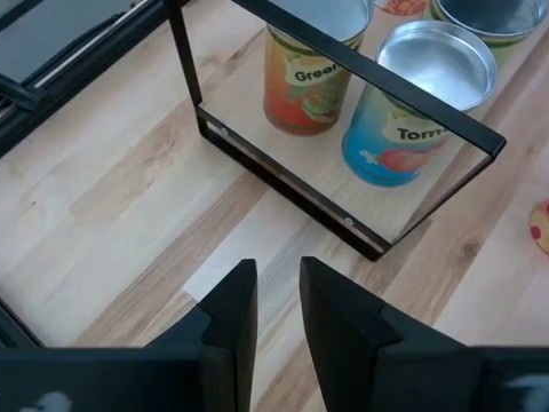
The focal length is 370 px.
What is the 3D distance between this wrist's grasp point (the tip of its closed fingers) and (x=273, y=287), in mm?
203

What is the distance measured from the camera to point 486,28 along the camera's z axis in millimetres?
237

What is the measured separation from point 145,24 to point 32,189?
217mm

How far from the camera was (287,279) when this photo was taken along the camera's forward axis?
31.1 cm

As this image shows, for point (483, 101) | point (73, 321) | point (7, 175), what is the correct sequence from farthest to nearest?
point (7, 175)
point (73, 321)
point (483, 101)

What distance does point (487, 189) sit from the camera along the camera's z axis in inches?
13.96

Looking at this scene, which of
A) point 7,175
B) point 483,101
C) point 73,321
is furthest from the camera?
point 7,175

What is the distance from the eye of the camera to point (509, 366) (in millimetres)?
37

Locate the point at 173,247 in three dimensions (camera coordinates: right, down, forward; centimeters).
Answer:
(-8.8, 3.6, 31.5)

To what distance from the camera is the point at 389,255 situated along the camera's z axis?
32.5 cm

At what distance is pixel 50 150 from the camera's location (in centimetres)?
34.3

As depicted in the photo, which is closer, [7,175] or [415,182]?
[415,182]

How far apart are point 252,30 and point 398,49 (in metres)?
0.234

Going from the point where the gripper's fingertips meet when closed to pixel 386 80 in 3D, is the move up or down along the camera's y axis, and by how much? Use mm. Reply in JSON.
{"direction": "up", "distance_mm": 74}

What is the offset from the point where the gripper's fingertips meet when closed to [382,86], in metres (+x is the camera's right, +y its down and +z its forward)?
(0.045, -0.071, 0.052)

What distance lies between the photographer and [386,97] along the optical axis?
221mm

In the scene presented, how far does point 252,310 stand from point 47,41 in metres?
1.804

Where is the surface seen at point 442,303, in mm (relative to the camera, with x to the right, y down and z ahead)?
(135, 80, 311)

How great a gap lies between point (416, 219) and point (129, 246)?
24.7 cm

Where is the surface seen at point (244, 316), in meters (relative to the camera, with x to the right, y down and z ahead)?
(-0.006, 0.021, 0.069)

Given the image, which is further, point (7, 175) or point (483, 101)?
point (7, 175)

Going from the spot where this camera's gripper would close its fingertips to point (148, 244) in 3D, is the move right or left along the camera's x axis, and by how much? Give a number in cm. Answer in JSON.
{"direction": "left", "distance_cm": 11.1}

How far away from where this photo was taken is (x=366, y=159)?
0.278 meters

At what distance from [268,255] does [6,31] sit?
5.840 ft

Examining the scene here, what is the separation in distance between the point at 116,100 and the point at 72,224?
0.453 feet

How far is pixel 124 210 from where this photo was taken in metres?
0.325
